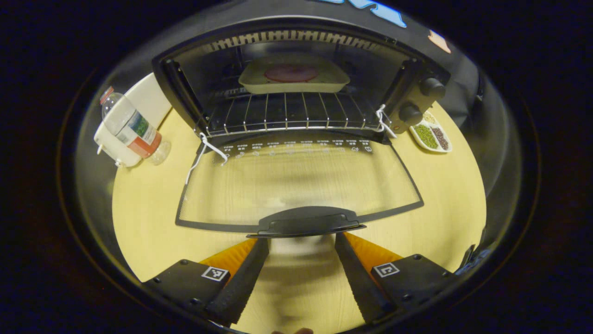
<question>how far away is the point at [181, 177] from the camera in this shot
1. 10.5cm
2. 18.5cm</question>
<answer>2. 18.5cm</answer>
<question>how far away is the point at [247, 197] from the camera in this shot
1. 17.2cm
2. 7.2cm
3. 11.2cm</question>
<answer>1. 17.2cm</answer>
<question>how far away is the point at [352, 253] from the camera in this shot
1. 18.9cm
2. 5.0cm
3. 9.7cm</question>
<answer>3. 9.7cm</answer>
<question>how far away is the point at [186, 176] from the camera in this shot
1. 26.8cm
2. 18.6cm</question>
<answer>2. 18.6cm</answer>
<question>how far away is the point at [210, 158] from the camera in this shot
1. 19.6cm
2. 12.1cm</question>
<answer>1. 19.6cm</answer>
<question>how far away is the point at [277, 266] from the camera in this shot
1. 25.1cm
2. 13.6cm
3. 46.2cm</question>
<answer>2. 13.6cm</answer>
